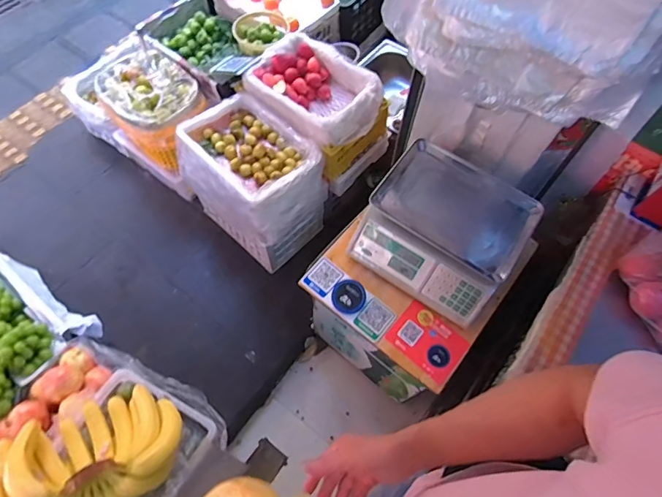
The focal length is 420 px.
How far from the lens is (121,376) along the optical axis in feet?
3.414

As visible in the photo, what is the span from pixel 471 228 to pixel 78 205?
5.485 feet

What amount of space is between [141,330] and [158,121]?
2.491 ft

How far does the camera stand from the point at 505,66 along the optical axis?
75.8cm

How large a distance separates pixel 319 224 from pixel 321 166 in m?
0.334

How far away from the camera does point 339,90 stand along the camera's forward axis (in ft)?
4.828

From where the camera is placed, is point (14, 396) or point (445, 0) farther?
point (14, 396)

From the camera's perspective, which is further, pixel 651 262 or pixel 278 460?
pixel 278 460

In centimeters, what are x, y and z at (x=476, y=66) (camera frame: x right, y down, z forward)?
(26.2, -32.7, 76.3)

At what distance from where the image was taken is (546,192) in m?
1.161

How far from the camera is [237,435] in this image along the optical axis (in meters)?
1.475

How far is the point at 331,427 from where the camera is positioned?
1.508m

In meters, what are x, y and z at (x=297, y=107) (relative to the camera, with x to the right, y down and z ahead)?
(-0.105, -0.445, 1.337)

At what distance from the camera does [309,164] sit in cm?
130.9

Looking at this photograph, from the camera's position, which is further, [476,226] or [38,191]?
[38,191]

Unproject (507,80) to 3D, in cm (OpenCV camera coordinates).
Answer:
(32.5, -31.0, 78.3)

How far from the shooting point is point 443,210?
103.2 centimetres

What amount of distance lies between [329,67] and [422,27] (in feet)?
2.549

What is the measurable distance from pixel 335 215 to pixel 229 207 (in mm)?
480

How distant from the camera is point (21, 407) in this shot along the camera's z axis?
3.660ft

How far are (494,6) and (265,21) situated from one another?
4.065ft

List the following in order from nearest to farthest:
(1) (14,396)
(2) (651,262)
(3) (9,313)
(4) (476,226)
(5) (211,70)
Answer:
(2) (651,262) → (4) (476,226) → (1) (14,396) → (3) (9,313) → (5) (211,70)

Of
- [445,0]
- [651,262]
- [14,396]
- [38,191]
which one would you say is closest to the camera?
[445,0]
